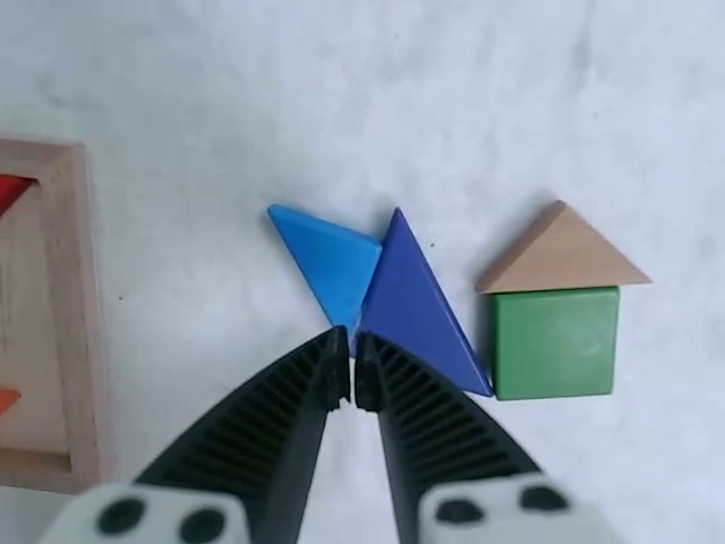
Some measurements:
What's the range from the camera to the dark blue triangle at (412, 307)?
14.7 cm
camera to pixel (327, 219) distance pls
14.9 cm
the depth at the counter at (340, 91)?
13.8 cm
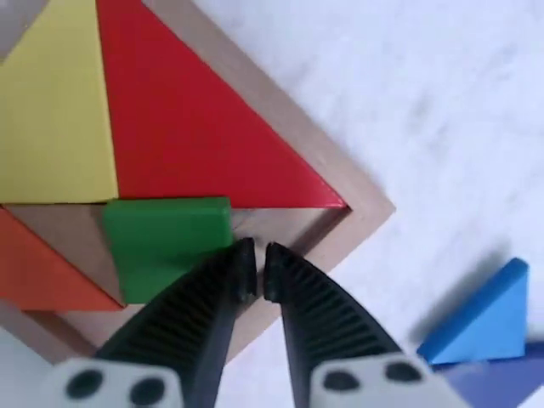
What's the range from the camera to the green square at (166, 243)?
11.4 cm
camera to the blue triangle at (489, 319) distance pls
12.3 cm
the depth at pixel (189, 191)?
11.2 cm
